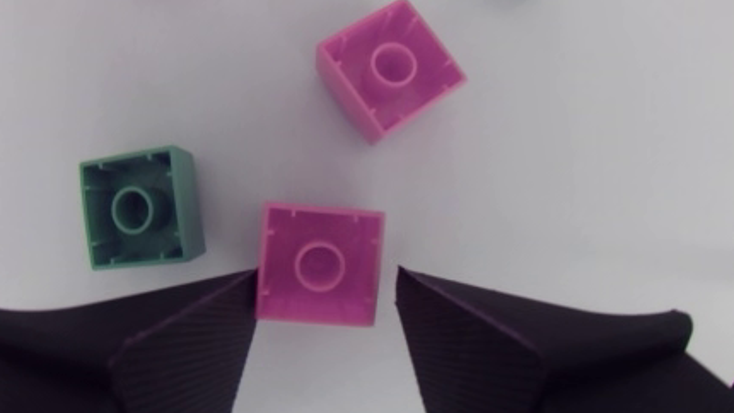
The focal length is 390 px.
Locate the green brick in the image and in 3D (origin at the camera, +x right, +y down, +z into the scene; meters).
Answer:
(140, 209), at (-0.066, 0.002, 0.100)

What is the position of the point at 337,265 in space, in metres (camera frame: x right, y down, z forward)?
(-0.009, 0.018, 0.117)

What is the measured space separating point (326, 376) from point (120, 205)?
8.4 centimetres

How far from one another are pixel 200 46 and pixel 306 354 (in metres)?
0.108

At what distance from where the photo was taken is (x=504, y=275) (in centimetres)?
13.1

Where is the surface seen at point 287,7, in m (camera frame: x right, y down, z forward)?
(-0.026, -0.068, 0.118)

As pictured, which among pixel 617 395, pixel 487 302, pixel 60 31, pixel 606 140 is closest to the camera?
pixel 617 395

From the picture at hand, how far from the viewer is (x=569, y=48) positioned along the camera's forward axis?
0.446 feet

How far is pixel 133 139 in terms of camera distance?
0.110m

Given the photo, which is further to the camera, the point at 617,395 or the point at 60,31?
the point at 60,31

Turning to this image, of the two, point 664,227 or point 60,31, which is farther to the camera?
point 664,227

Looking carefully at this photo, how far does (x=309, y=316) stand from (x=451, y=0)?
0.121 meters

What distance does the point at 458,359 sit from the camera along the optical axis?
8.0cm

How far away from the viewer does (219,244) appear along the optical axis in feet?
0.379

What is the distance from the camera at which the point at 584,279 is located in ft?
0.450

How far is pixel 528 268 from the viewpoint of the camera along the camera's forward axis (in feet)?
0.435

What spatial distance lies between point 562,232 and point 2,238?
0.218m

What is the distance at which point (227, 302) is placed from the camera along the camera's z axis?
0.302 feet
